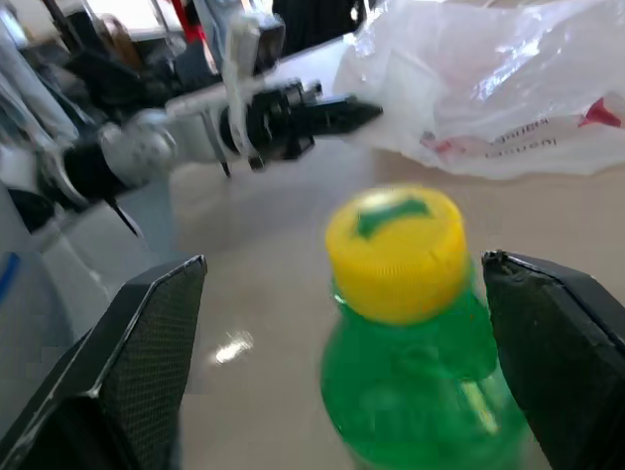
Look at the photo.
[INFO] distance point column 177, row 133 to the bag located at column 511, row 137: 0.291 m
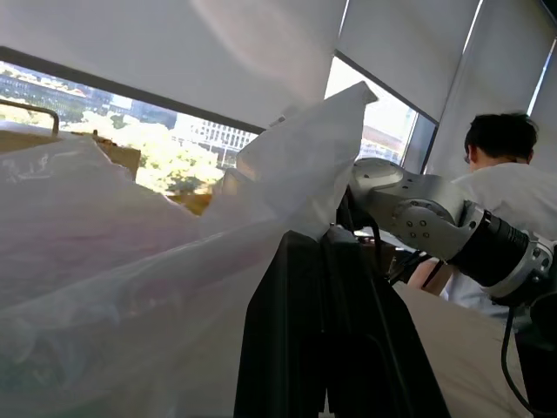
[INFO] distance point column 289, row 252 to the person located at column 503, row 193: 1.079 m
